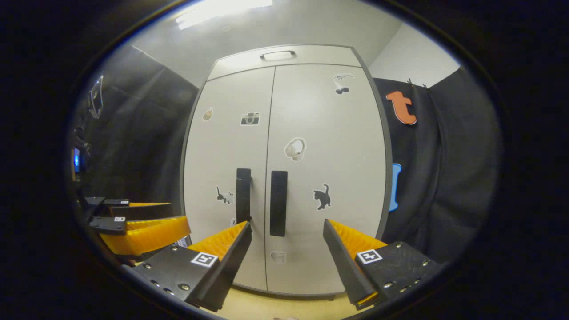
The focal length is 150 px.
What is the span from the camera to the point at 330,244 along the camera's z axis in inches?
4.76

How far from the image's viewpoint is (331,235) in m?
0.122

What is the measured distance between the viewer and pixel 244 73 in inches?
13.64

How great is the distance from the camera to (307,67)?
30.9 centimetres

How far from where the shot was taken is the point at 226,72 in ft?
1.183

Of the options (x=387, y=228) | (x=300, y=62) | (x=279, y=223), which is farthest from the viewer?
(x=387, y=228)

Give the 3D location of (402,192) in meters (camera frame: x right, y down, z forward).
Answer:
(0.670, 0.186, 0.596)

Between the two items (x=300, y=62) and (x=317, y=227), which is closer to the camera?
(x=317, y=227)

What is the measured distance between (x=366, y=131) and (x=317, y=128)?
0.109 meters

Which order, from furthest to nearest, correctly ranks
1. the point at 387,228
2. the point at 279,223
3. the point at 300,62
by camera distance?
the point at 387,228
the point at 300,62
the point at 279,223

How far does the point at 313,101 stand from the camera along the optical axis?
11.51 inches

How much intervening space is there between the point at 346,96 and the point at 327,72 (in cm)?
10.2

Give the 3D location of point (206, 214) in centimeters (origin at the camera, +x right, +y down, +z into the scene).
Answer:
(-20.8, 15.3, 31.1)

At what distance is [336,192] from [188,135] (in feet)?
1.370

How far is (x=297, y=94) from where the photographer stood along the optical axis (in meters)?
0.303

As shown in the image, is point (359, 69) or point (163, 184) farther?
point (163, 184)

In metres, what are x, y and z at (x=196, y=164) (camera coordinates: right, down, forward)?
(-0.236, 0.002, 0.326)

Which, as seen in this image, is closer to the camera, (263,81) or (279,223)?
(279,223)

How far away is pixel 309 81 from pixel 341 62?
0.480ft

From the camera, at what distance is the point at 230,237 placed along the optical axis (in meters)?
0.112

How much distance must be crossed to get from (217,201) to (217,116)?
0.816 ft

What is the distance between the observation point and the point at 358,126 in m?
0.264

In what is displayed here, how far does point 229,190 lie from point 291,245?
20.2 cm
